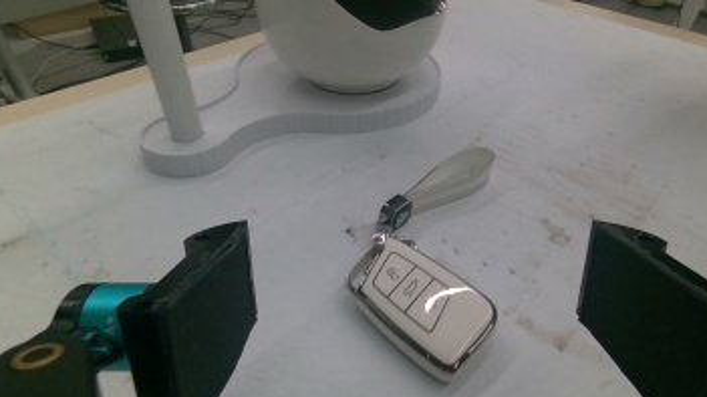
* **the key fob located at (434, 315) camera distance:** 7 inches
